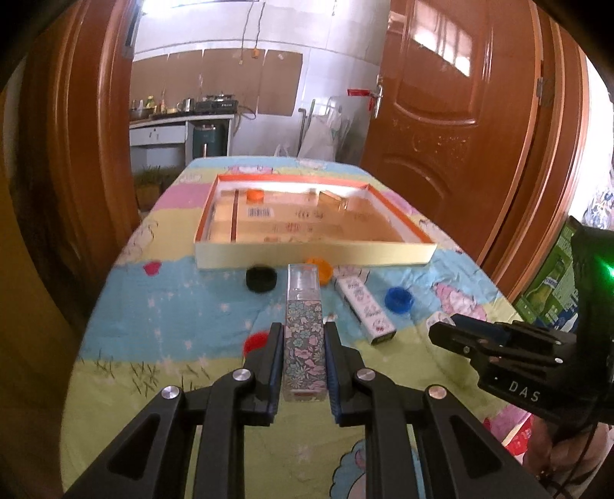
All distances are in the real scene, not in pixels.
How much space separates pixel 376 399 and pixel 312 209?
0.33 meters

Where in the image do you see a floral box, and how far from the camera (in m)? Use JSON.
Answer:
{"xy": [303, 338], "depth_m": 0.109}

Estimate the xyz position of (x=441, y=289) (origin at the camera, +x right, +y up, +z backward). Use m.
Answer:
(0.173, -0.027, -0.264)

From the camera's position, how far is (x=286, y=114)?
1.83m

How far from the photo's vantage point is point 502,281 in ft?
1.70

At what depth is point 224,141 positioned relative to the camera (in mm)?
1528

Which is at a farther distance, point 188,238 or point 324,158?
point 324,158

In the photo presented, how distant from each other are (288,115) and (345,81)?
67.2 centimetres

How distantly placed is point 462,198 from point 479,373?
68.9 cm

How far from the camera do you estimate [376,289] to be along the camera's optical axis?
244 mm

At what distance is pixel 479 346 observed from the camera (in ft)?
0.38

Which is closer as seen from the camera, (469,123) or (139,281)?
(139,281)

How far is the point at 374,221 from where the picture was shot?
372 millimetres

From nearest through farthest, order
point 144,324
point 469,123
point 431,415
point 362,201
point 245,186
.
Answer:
1. point 431,415
2. point 144,324
3. point 245,186
4. point 362,201
5. point 469,123

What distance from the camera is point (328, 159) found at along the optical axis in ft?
4.84

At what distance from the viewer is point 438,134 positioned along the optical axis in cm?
63.6

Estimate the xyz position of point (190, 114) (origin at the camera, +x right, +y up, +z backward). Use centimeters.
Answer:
(-80.8, 108.3, -124.8)

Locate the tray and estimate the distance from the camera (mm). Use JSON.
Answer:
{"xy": [339, 255], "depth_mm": 258}

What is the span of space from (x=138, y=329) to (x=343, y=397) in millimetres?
175
